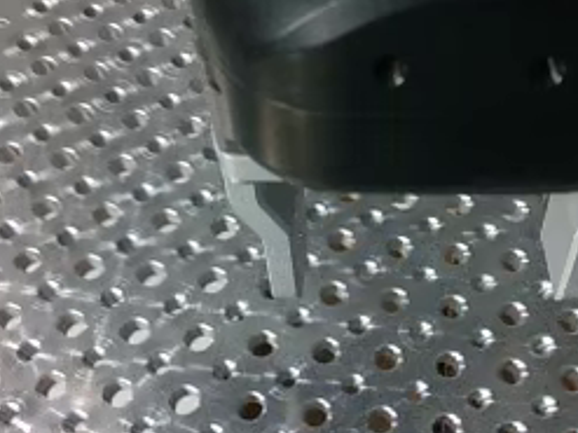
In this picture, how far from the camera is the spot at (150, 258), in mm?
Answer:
Somewhere near 244 millimetres.
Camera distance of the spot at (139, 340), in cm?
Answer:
Close to 23.2 centimetres.
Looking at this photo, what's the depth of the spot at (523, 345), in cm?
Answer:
Depth: 22.2 centimetres.
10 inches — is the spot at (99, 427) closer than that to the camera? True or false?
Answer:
True.
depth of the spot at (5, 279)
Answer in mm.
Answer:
Depth: 243 millimetres.
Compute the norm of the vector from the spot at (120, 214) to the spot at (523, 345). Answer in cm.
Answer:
They're about 14.3 centimetres apart.
